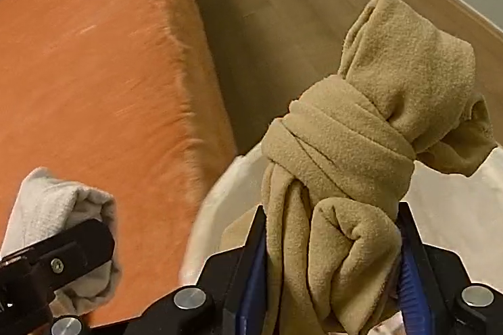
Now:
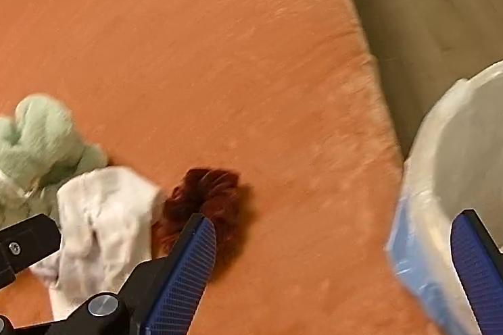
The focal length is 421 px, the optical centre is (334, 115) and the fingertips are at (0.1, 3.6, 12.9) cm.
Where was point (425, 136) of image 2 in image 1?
[202, 216]
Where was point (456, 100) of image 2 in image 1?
[231, 178]
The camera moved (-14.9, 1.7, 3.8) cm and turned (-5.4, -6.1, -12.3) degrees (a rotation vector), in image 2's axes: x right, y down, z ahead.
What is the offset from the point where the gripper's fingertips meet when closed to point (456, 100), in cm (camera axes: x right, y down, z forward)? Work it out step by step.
Match in image 1: (231, 178)
Lens distortion: small
With the camera's turn undone = (231, 178) rotated by (5.4, 6.1, 12.3) degrees = (271, 119)
Parallax in x = 271 - 456 = -185 px
Pixels from centre = 271 - 334 = -63 px
Depth = (focal length × move right - pixels from centre × move ahead) / parallax = (421 × (-14.9) - (-63) × 3.8) / (-185) = (-6272.9 - (-239.4)) / (-185) = -6033.5 / (-185) = 32.6 cm
Right of the camera ≈ 9.7 cm
Down from the camera ≈ -1.2 cm
From the fingertips = (right, down, depth) - fingertips = (9.7, -1.2, 32.6) - (0.1, 3.6, 12.9) = (9.6, -4.8, 19.7) cm
Between the fingers? no
